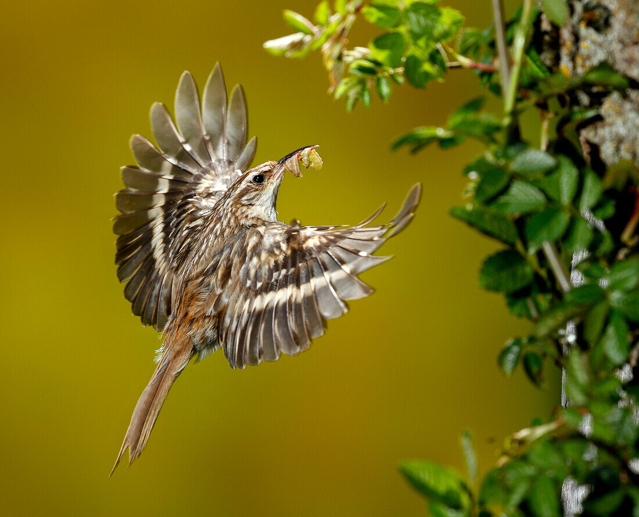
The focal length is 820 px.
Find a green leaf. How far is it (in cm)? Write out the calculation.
Location: (437, 483)
Endpoints: (402, 463), (469, 500)
Apparent span = √((469 - 402)² + (500 - 463)²) = 77 px
Physical span ≈ 3.2 cm
Depth = focal length · physical span / apparent span = 820 · 3.2 / 77 = 34.1 cm
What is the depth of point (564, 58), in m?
0.39
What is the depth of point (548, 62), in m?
0.39
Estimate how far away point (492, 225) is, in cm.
34.4
